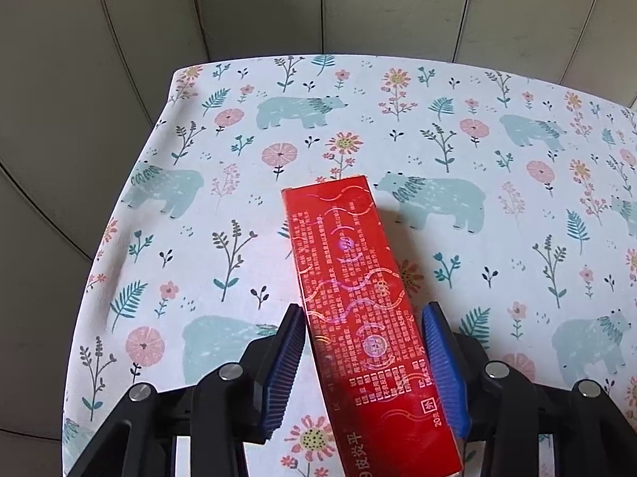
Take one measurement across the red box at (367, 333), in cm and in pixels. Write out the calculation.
Real size ≈ 3.8 cm
Opposite edges: (312, 349), (414, 320)
Size in the image = √((414 - 312)² + (349 - 320)²) = 106 px
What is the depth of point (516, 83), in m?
0.240
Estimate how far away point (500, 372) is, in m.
0.075
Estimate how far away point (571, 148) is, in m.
0.216
